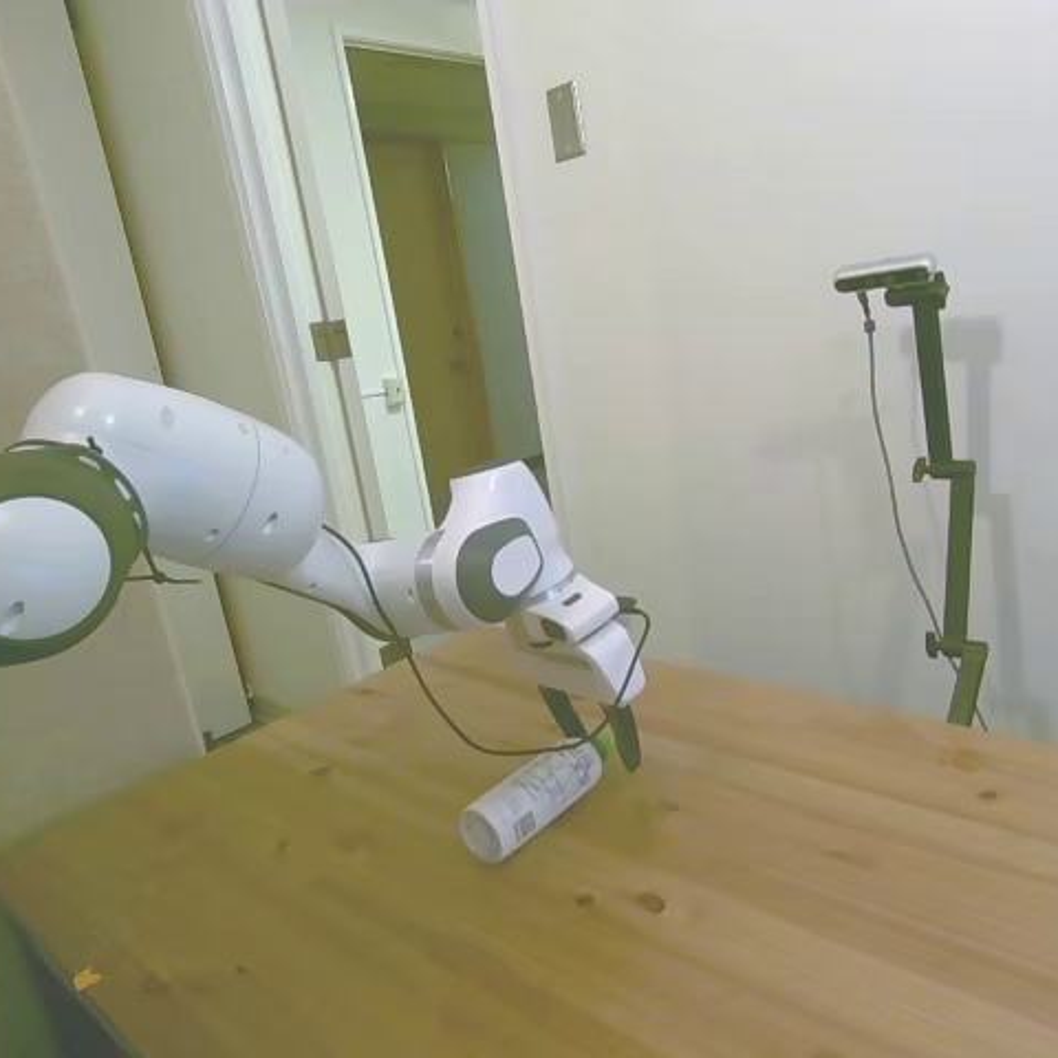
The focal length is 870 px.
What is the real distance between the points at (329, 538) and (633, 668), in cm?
30.5
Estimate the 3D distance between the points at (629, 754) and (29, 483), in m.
0.619
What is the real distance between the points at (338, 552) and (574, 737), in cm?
35.2
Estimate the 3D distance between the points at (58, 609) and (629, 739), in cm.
58.0
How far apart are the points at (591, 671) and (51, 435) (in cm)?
49.8
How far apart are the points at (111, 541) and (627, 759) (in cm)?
57.5
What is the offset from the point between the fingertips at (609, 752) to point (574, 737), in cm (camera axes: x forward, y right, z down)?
2.0, -3.9, -1.2
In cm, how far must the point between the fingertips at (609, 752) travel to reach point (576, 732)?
4.6
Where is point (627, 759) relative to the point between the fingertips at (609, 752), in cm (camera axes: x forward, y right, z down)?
-4.9, 1.8, -0.6
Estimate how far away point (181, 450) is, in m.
0.519
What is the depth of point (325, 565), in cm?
74.4
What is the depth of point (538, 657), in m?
0.912
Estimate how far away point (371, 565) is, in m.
0.793
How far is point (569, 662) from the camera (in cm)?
86.5
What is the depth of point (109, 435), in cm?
49.2
